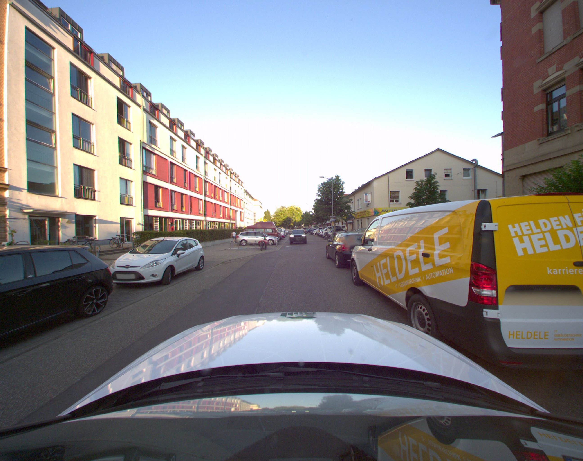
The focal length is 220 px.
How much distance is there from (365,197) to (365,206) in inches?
132

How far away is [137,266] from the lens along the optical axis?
646cm

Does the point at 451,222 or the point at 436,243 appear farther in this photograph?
the point at 436,243

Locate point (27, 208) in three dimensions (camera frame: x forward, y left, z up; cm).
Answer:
(1260, 1551, 118)

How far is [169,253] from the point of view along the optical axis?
23.9 ft

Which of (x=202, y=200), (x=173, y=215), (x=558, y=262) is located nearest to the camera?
(x=558, y=262)

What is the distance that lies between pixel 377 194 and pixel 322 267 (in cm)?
2411

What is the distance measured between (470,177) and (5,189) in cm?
4365

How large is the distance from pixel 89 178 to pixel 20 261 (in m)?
17.7

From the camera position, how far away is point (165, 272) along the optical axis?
22.6 feet

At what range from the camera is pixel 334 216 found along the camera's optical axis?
30205 millimetres

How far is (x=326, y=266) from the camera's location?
9045 millimetres

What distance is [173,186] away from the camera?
28.0 metres

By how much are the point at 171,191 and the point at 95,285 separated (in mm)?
26734

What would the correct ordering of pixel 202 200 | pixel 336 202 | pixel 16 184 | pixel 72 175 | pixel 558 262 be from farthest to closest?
1. pixel 202 200
2. pixel 336 202
3. pixel 72 175
4. pixel 16 184
5. pixel 558 262

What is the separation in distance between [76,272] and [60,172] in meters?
16.0

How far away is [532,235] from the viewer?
2.08 meters

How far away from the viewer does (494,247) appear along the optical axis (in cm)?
207

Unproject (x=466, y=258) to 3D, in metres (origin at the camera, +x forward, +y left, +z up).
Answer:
(2.13, -1.67, -0.29)

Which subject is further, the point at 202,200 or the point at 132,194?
the point at 202,200

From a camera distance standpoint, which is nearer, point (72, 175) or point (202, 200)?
point (72, 175)

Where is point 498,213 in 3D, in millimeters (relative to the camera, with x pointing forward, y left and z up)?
(2138, -1989, 152)

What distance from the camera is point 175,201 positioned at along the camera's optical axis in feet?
93.8
